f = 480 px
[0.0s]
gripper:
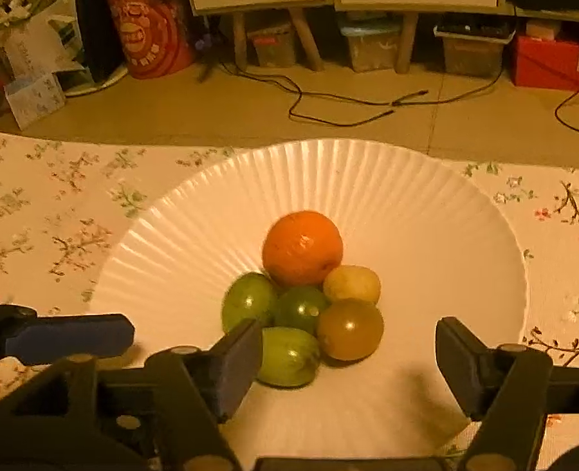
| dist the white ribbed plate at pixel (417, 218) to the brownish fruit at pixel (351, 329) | 7.8 centimetres |
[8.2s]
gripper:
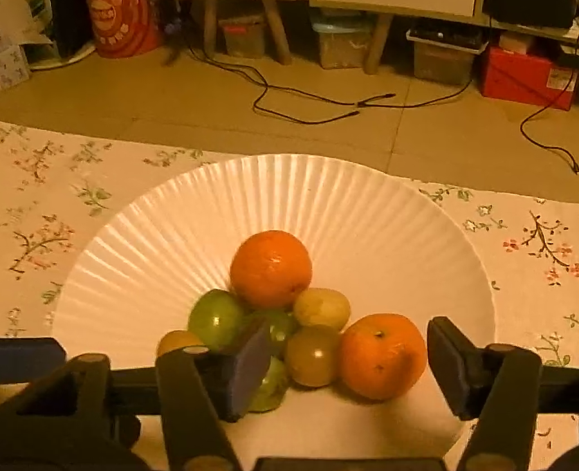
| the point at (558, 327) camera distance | 22.9 centimetres |
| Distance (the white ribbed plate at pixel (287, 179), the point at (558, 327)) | 17.8 centimetres |
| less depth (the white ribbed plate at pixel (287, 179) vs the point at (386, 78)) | The white ribbed plate at pixel (287, 179) |
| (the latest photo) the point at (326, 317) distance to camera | 22.5 centimetres |
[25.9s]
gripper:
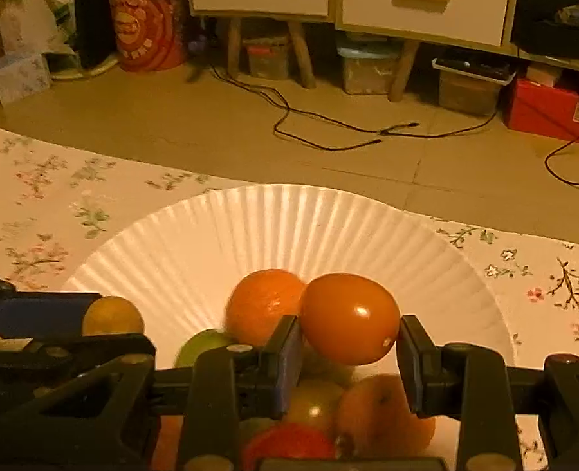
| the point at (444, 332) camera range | 20.3 centimetres |
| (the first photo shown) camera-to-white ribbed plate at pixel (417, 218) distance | 24.7 centimetres |
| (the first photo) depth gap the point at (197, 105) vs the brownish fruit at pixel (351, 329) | 97.7 centimetres |
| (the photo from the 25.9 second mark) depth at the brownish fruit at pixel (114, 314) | 17.8 centimetres |
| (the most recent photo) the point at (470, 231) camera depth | 28.6 centimetres |
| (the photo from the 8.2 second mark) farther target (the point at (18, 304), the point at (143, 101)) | The point at (143, 101) |
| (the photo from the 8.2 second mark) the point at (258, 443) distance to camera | 19.1 centimetres |
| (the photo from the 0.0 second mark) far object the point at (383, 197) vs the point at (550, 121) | The point at (550, 121) |
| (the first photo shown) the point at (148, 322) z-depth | 23.4 centimetres |
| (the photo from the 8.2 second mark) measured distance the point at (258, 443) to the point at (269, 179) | 15.2 centimetres |
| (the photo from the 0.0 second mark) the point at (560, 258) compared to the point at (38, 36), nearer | The point at (560, 258) |
